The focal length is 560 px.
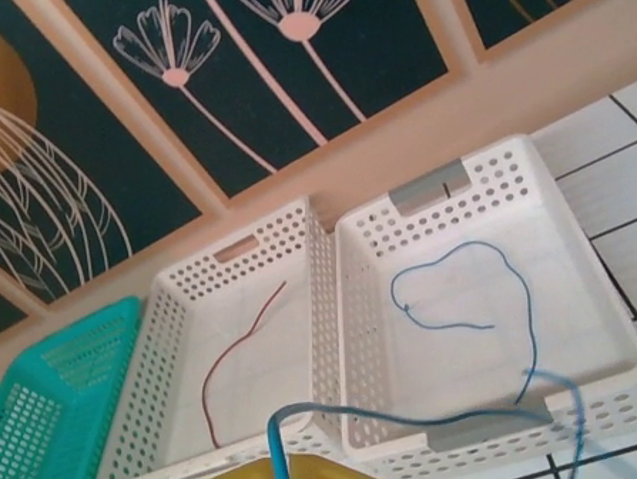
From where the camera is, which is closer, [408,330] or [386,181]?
[408,330]

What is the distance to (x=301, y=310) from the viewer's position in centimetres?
67.6

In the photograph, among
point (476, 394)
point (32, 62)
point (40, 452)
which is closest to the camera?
point (476, 394)

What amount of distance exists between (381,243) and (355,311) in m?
0.117

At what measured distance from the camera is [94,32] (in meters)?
0.605

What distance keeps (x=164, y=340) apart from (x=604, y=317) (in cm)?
50.5

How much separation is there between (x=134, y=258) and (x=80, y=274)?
89 millimetres

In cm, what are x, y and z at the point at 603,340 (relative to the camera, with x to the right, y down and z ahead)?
(22.4, 8.0, 45.4)

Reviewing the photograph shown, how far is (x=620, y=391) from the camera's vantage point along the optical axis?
1.115 ft

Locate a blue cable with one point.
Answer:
(280, 462)

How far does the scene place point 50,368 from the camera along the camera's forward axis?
0.787 m

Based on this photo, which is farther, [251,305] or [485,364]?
[251,305]

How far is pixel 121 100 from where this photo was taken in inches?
25.63

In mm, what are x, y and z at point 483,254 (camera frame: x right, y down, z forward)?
(167, 16, 584)

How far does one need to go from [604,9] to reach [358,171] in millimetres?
310

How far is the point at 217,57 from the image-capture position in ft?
2.069

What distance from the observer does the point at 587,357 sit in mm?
450

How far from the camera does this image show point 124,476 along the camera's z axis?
1.819 feet
